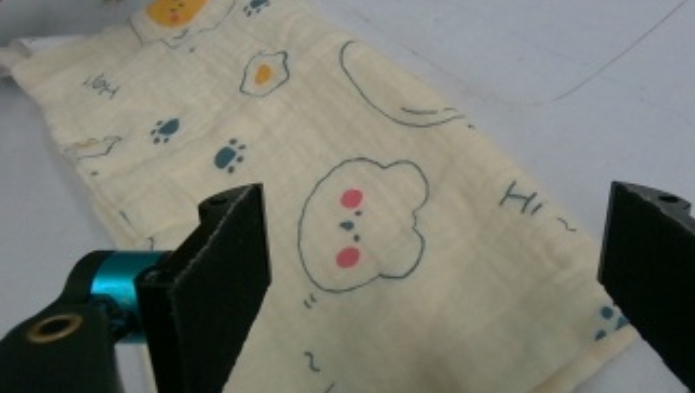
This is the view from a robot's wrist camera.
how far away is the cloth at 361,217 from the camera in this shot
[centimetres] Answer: About 17.3cm.
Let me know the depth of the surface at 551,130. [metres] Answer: About 0.171m.
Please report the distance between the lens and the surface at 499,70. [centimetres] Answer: About 19.6cm.
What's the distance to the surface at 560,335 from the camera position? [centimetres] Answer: About 12.5cm.
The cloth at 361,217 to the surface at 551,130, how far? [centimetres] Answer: About 7.8cm.
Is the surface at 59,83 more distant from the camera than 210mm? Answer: Yes.
